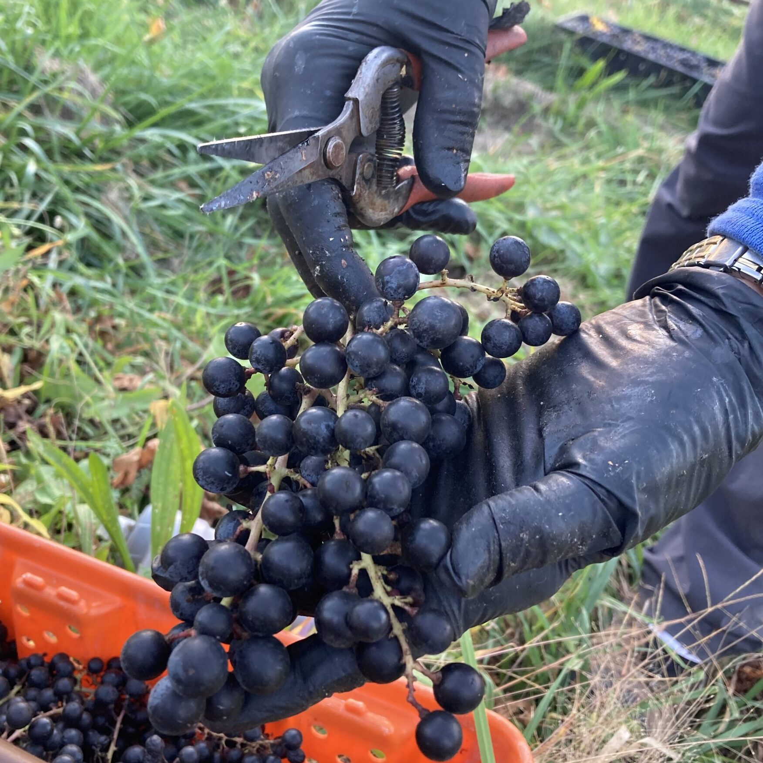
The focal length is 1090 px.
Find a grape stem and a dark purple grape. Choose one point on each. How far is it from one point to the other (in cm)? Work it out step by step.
Grape stem: at (394, 621), depth ≈ 33.2 cm
Dark purple grape: at (197, 667), depth ≈ 31.9 cm
Difference across the image ≈ 5.9 cm
Depth difference = 33.2 − 31.9 = 1.3 cm
Straight-line distance = √(difference across the image² + depth difference²) = √(5.9² + 1.3²) = 6.0 cm
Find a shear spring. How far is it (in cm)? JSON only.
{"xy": [389, 138], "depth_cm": 42.7}
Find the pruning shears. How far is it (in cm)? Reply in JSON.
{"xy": [355, 146], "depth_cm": 41.4}
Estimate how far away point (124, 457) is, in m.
0.557
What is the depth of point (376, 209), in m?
0.431
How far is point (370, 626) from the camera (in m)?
0.319
